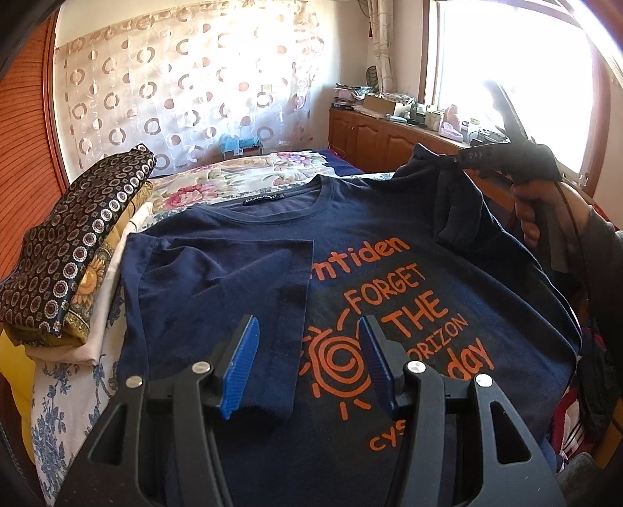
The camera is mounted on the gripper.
Estimate the camera's range to pixel (359, 72).
[A] 480.0 cm
[B] 176.5 cm
[C] 291.1 cm
[B]
i need the depth for pixel (211, 148)
[A] 169.9 cm
[B] 107.5 cm
[A]
Determine the distance from pixel (315, 106) to pixel (269, 185).
[A] 66.0 cm
[B] 275.8 cm
[C] 134.9 cm
[C]
Tell me the distance from the camera to pixel (269, 185).
[A] 102.5 cm
[B] 172.4 cm
[C] 36.2 cm
[D] 61.0 cm
[A]
What's the straight distance from pixel (393, 280) over to pixel (215, 262)?
[A] 17.8 cm
[B] 8.8 cm
[C] 12.5 cm
[D] 25.3 cm
[A]
Give me the difference in range between pixel (277, 194) and pixel (393, 280), the first being farther.
[A] 5.8 cm
[B] 8.5 cm
[C] 12.4 cm
[C]
